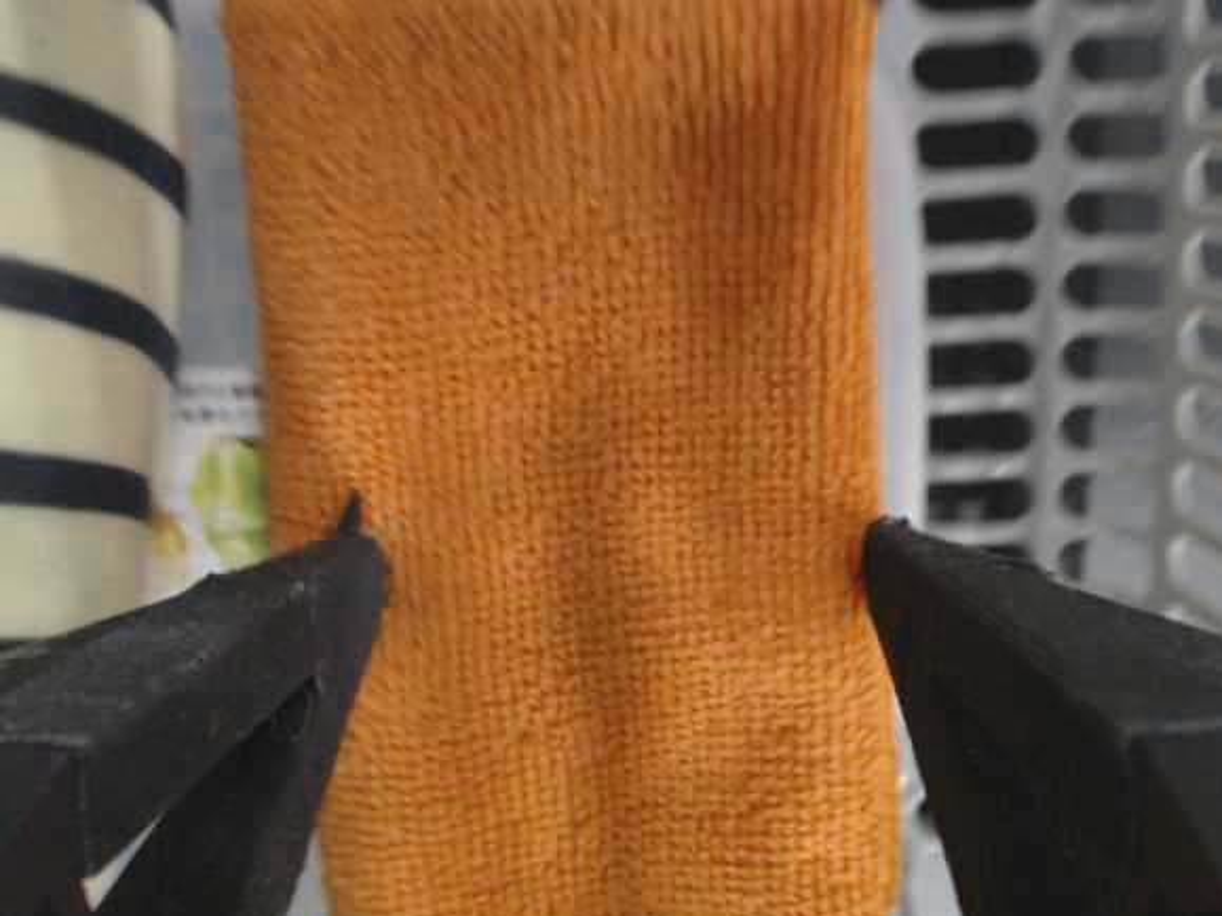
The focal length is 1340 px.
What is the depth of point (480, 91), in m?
0.15
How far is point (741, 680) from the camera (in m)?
0.17
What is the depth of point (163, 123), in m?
0.17
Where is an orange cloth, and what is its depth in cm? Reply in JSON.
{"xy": [573, 467], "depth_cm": 16.3}
